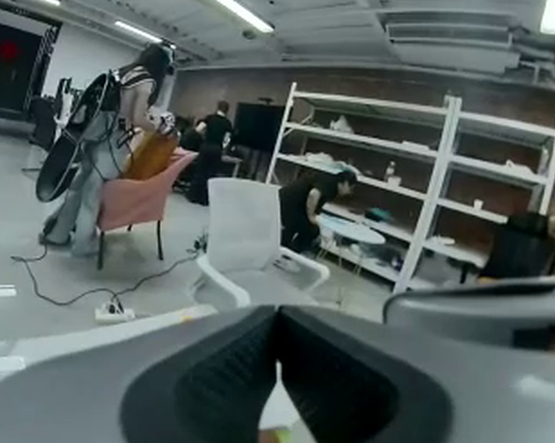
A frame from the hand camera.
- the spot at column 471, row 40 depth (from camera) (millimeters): 1864
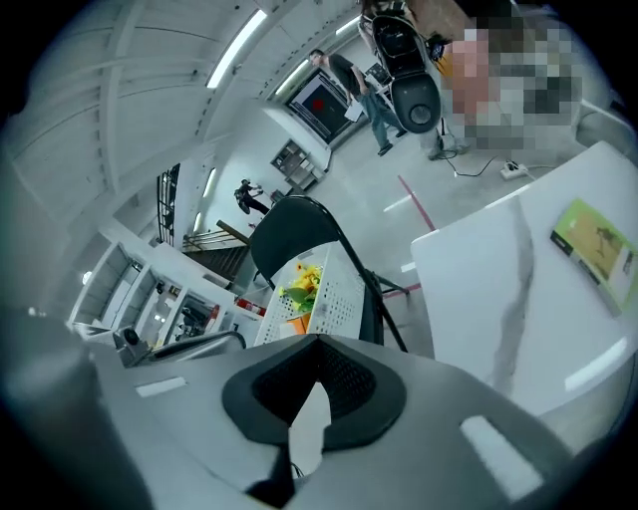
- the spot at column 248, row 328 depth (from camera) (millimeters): 1391
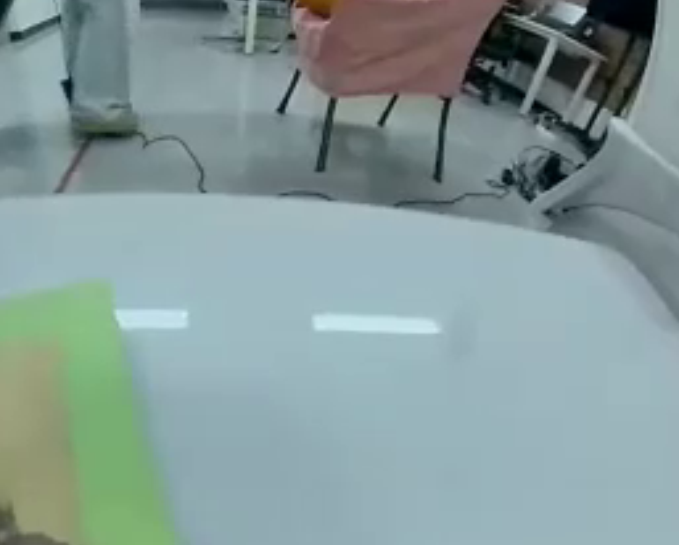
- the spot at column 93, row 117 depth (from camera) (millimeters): 1257
